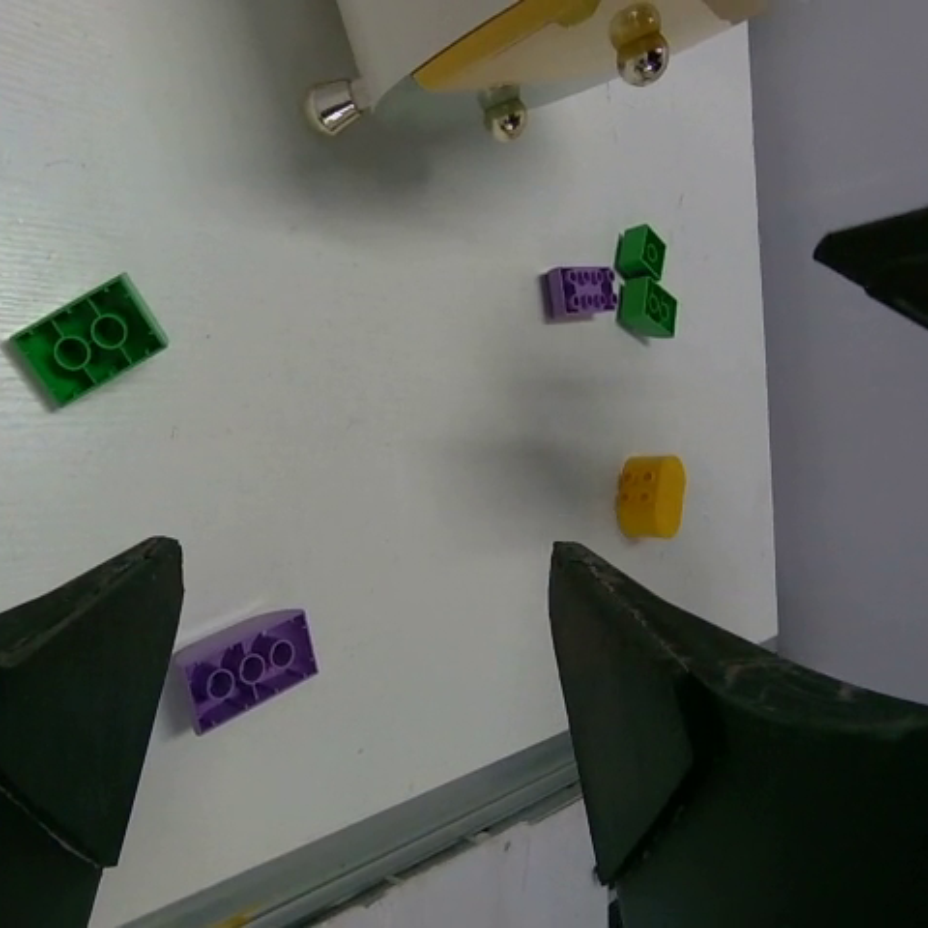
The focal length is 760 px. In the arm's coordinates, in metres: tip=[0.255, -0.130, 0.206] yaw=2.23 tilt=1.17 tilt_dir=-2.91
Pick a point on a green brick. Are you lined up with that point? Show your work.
Green brick: at (105, 333)
Where the gripper would land if it went straight down: (27, 553)
Error right in the image ≈ 0.018 m
Error up in the image ≈ 0.085 m
Image right, in the arm's axes = (cos(yaw), sin(yaw)) = (cos(2.23), sin(2.23)) = (-0.612, 0.790)
Image up, in the arm's axes = (-sin(yaw), cos(yaw)) = (-0.790, -0.612)
Move = error right * image right + error up * image up = 0.018 * (-0.612, 0.790) + 0.085 * (-0.790, -0.612) = (-0.078, -0.038) m
Target = tip + move = (0.255, -0.130) + (-0.078, -0.038) = (0.177, -0.168) m
Length of the move = sqrt((-0.078)^2 + (-0.038)^2) = 0.087 m
Lined up (within 0.02 m)? 0.087 >= 0.02, so no
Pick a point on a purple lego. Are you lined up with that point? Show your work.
Purple lego: at (256, 658)
Where the gripper would land if it went straight down: (27, 553)
Error right in the image ≈ 0.093 m
Error up in the image ≈ -0.046 m
Image right, in the arm's axes = (cos(yaw), sin(yaw)) = (cos(2.23), sin(2.23)) = (-0.612, 0.790)
Image up, in the arm's axes = (-sin(yaw), cos(yaw)) = (-0.790, -0.612)
Move = error right * image right + error up * image up = 0.093 * (-0.612, 0.790) + (-0.046) * (-0.790, -0.612) = (-0.021, 0.102) m
Target = tip + move = (0.255, -0.130) + (-0.021, 0.102) = (0.234, -0.028) m
Length of the move = sqrt((-0.021)^2 + 0.102^2) = 0.104 m
Lined up (within 0.02 m)? 0.104 >= 0.02, so no
